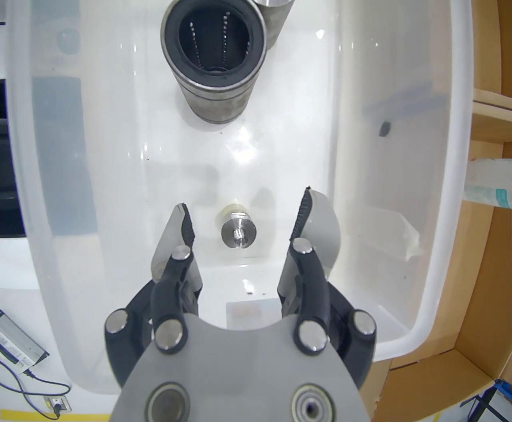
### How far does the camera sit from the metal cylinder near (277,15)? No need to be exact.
It's roughly 11 cm from the lens.

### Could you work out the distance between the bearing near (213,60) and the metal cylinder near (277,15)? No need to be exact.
Best guess: 5 cm.

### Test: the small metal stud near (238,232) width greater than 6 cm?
Nope

